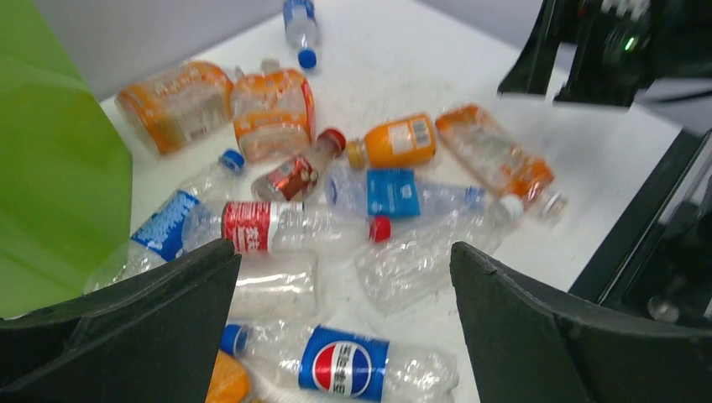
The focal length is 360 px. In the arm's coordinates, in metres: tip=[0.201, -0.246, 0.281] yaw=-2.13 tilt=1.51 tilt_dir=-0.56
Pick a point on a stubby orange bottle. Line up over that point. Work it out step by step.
Stubby orange bottle: pixel (399, 146)
Where the gripper would land: (344, 364)
Gap right in the picture ≈ 0.065 m
Gap up in the picture ≈ 0.265 m
Picture right, in the arm's axes = (cos(yaw), sin(yaw)) = (cos(-2.13), sin(-2.13)) = (-0.531, -0.848)
Picture up, in the arm's axes = (-sin(yaw), cos(yaw)) = (0.848, -0.531)
Move = gap right * picture right + gap up * picture up = 0.065 * (-0.531, -0.848) + 0.265 * (0.848, -0.531) = (0.190, -0.196) m
New position = tip + move = (0.201, -0.246) + (0.190, -0.196) = (0.391, -0.442) m
Distance to move = sqrt(0.190^2 + (-0.196)^2) = 0.273 m
Lined up before the move (within 0.02 m)? 0.273 >= 0.02, so no
